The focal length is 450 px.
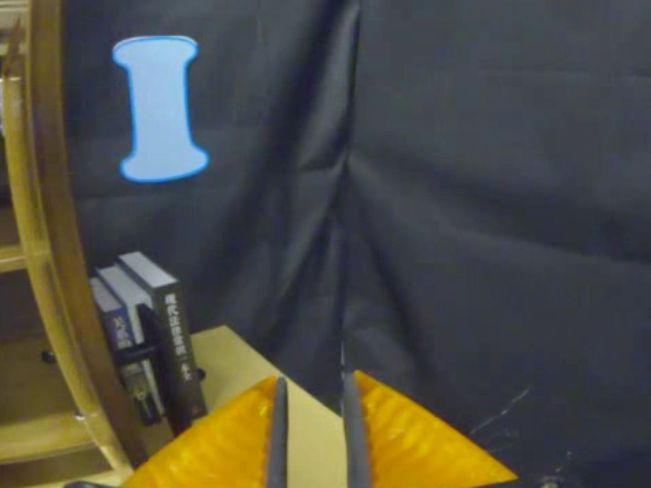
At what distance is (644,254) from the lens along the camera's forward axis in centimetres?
58.7

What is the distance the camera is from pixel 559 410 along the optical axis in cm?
76.2

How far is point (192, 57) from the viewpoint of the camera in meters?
0.751

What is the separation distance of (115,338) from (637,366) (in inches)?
33.83

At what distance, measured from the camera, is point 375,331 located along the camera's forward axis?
1.183 meters

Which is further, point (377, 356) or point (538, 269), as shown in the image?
point (377, 356)

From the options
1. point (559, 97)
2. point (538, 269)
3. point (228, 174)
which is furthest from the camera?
point (228, 174)

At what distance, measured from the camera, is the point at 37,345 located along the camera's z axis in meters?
0.627

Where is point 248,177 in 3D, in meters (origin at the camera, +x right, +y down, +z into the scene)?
(-0.159, -0.156, 0.896)

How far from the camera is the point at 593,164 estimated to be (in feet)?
2.024

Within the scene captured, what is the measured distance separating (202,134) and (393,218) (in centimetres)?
45.4

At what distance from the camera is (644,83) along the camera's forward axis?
50.9cm

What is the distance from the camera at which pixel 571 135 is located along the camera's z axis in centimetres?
63.1

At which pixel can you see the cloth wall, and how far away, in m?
(606,159), 0.599 m

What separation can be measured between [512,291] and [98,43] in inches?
36.86

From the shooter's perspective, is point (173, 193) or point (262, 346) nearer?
point (173, 193)

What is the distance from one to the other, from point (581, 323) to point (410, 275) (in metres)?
0.398

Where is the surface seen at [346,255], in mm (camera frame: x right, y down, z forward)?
(55, 35, 1134)
